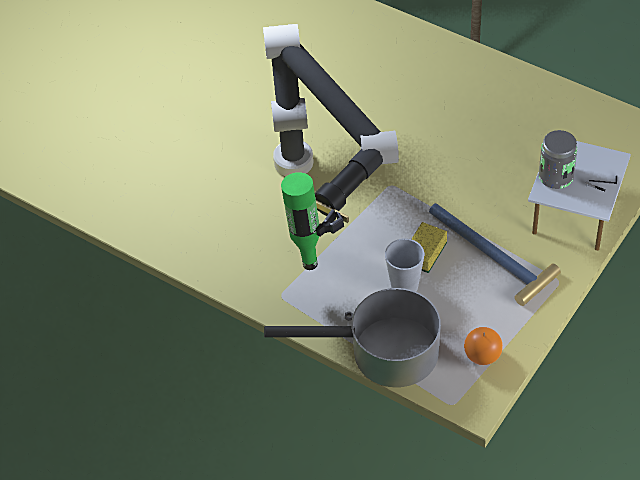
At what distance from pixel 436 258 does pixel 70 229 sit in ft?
2.553

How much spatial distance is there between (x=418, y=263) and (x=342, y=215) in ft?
0.688

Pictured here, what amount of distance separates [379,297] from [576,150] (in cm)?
48.5

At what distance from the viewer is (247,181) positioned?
10.653 ft

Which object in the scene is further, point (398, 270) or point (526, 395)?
point (526, 395)

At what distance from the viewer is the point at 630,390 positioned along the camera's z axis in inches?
149.83

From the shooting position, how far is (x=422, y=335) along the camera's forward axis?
297.3cm

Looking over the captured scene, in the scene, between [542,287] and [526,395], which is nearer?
[542,287]

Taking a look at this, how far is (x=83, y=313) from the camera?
4.032 meters

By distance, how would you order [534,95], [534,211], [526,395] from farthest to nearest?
[526,395] > [534,95] > [534,211]

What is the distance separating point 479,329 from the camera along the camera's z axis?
114.31 inches

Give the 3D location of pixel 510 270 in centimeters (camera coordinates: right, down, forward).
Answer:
(38.4, 6.1, 304.8)

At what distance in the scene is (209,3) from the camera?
3598mm

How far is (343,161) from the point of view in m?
3.270

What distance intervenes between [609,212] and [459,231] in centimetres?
31.2

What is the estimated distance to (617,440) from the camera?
12.199ft

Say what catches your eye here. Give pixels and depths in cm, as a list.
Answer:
- pot (385, 336): 297.6 cm
- cup (404, 263): 304.3 cm

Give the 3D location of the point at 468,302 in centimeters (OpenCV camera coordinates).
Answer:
(29.6, 12.5, 302.2)
